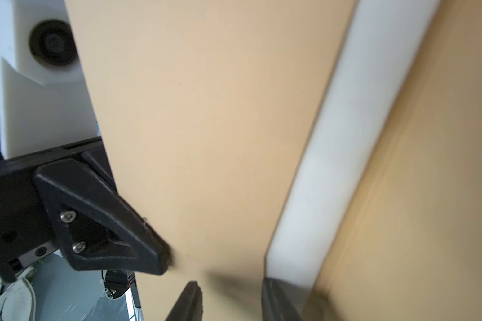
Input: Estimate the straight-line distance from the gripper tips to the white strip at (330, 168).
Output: 7.2cm
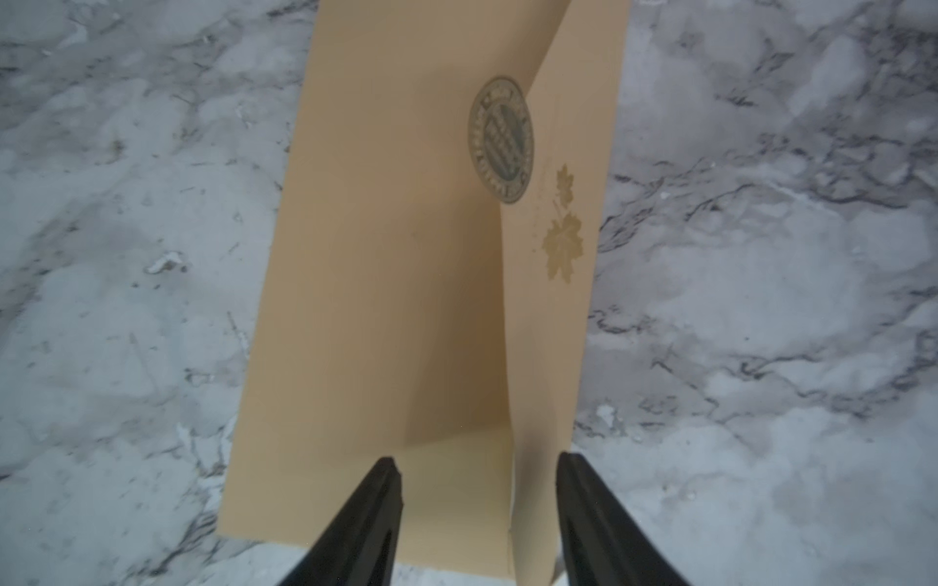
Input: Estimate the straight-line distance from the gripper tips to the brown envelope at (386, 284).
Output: 5.8cm
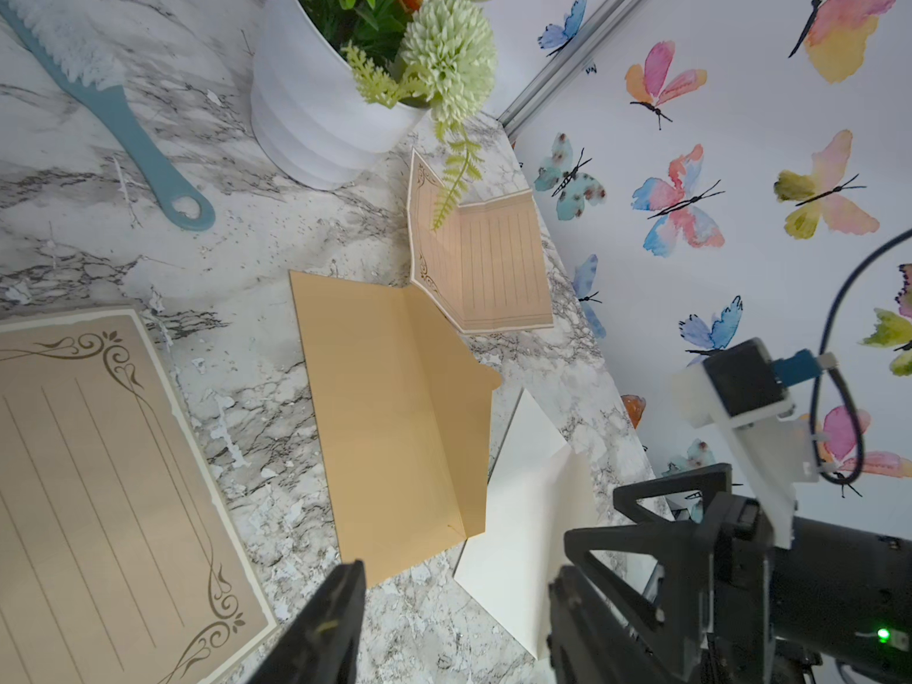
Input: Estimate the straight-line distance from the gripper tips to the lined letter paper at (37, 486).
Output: 20.2cm
